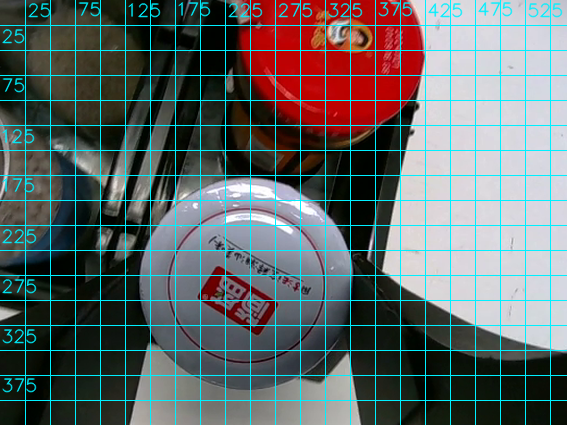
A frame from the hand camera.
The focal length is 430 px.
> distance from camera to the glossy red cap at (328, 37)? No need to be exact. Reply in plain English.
I'd estimate 14 cm.
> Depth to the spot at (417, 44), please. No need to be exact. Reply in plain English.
Roughly 14 cm.
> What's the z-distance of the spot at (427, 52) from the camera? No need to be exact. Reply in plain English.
Its depth is about 31 cm.
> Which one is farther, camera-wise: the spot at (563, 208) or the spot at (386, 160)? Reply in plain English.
The spot at (563, 208) sits farther back.
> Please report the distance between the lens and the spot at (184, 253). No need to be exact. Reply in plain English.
Its depth is about 12 cm.
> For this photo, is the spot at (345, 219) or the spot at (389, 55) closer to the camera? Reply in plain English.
The spot at (389, 55) is closer.
